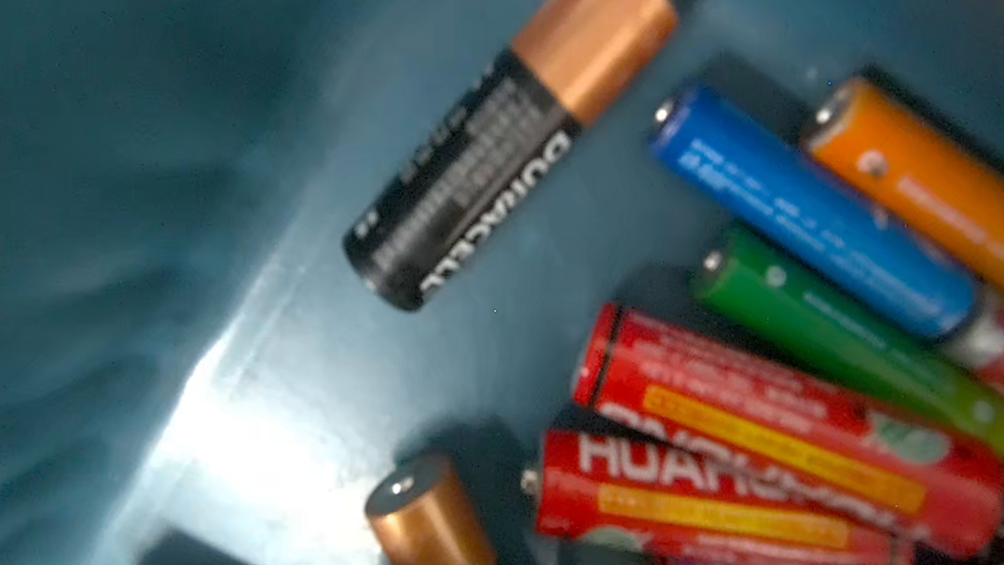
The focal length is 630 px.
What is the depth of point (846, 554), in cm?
8.0
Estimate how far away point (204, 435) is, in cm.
9.9
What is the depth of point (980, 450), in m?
0.075
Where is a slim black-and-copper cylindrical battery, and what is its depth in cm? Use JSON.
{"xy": [418, 507], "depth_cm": 8.4}
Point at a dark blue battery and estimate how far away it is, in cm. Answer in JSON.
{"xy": [710, 143], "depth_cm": 7.3}
